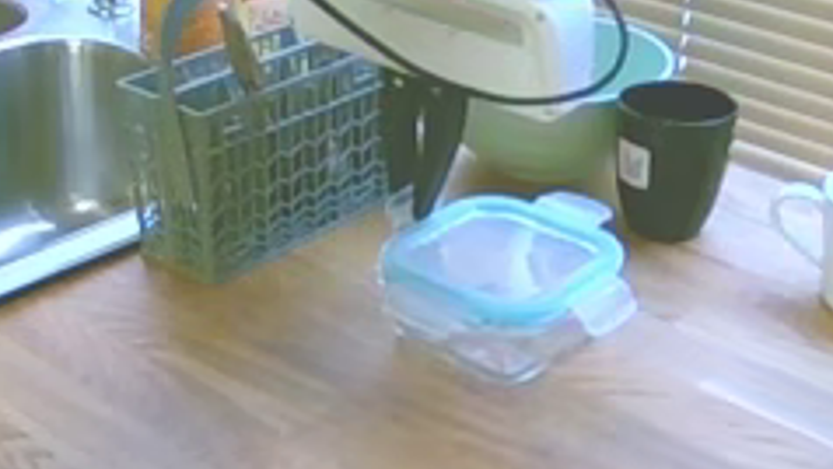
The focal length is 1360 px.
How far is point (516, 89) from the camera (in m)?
0.770
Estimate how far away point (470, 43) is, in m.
0.779
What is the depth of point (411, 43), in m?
0.805
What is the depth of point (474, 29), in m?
0.774
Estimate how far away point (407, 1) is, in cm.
79.9
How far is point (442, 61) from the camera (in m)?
0.796
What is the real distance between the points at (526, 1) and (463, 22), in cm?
5.3
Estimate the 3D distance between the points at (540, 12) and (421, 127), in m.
0.129
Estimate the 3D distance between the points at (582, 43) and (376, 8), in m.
0.132
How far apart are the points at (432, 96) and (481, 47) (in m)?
0.057
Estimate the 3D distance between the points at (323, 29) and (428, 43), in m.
0.081
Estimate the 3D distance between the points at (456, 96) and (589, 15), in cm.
9.6
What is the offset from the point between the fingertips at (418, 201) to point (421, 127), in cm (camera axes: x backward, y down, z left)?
3.9, -4.3, -0.1
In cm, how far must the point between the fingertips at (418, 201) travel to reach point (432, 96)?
8.1
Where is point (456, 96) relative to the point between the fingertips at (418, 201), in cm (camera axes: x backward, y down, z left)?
6.4, -5.9, -2.2
